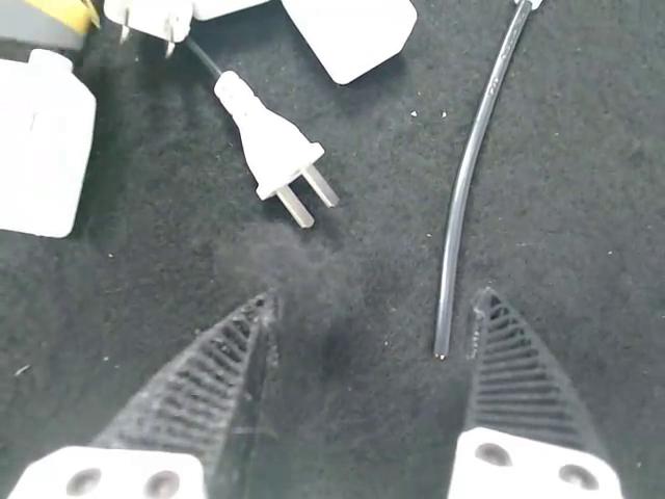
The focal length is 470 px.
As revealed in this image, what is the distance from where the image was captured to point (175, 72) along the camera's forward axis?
161mm

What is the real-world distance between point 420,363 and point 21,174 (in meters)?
0.132

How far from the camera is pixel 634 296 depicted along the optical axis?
0.521 ft

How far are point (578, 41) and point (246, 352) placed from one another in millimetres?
160

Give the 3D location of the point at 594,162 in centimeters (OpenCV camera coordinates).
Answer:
(9.3, -2.8, 16.5)

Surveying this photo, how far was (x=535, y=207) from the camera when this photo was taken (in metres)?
0.162

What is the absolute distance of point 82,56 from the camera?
15.9 cm

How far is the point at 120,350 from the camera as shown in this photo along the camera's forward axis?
0.148 meters

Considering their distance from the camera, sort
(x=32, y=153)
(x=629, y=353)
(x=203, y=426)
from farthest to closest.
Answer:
(x=629, y=353), (x=32, y=153), (x=203, y=426)

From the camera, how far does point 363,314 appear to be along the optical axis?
154 mm

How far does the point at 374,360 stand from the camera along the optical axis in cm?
15.2

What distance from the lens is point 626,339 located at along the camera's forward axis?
0.514ft

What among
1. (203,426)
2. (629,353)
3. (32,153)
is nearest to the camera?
(203,426)

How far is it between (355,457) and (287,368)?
35 millimetres

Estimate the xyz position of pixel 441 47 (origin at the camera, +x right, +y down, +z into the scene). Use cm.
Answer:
(4.0, -6.9, 16.7)

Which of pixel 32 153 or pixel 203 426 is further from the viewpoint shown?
pixel 32 153

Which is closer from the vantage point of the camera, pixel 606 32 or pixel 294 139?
pixel 294 139

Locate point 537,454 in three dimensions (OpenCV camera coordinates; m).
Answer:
(0.033, 0.034, 0.075)

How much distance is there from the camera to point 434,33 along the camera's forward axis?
16.8 cm

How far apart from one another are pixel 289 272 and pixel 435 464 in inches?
2.98

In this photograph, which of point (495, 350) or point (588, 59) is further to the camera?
point (588, 59)

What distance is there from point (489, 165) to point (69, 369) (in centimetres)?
15.2
